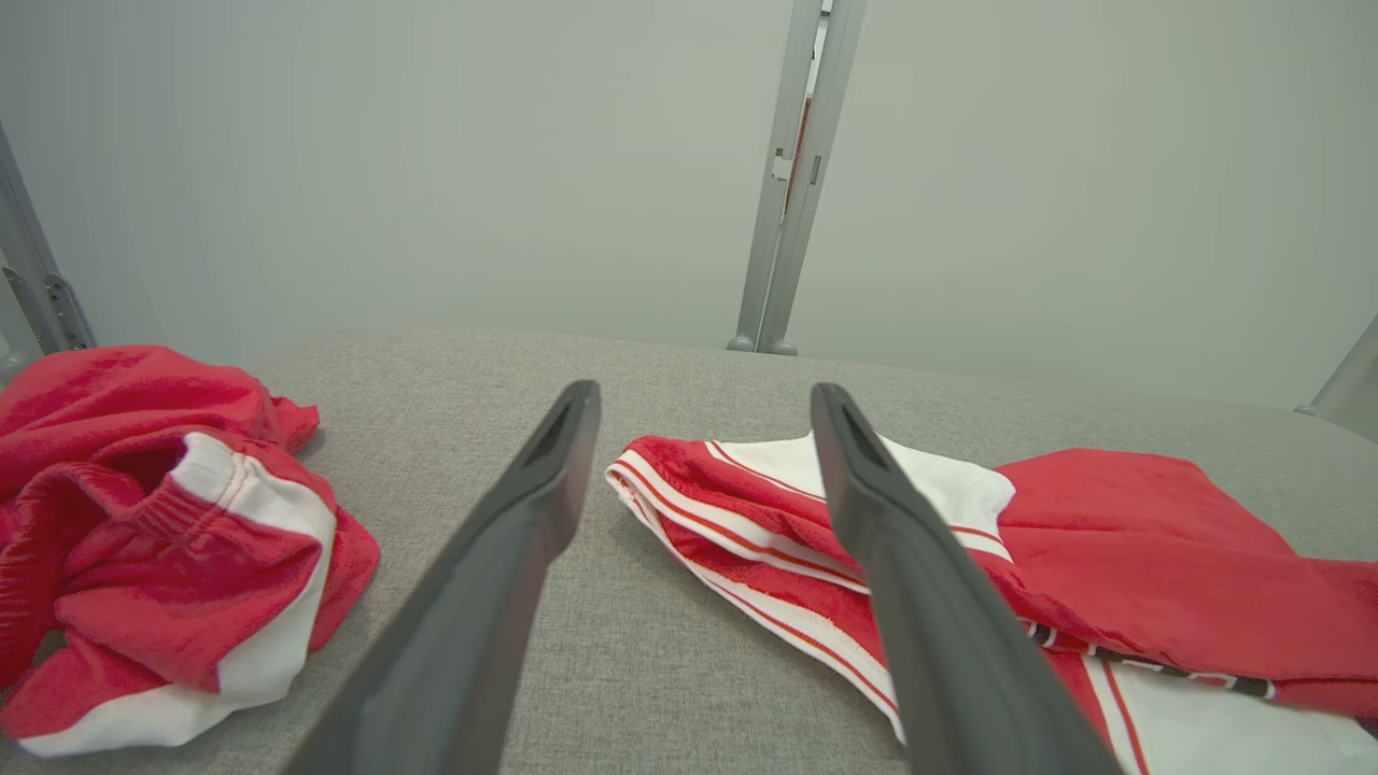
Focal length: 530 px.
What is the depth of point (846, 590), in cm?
23.8
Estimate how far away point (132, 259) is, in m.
0.71
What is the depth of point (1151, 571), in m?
0.25
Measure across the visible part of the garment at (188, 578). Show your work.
Actual size: about 13.5 cm
Edge pixels: (188, 358), (188, 738)
Size in the image = 738 - 358 = 380 px
